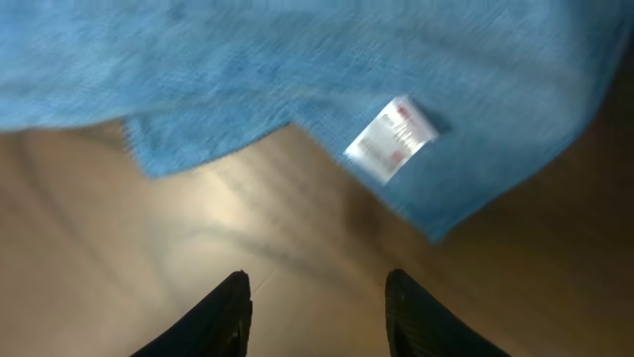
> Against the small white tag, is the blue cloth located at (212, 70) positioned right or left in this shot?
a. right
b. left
b
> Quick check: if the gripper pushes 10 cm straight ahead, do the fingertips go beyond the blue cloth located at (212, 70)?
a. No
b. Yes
b
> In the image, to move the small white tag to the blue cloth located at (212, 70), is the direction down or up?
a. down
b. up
b
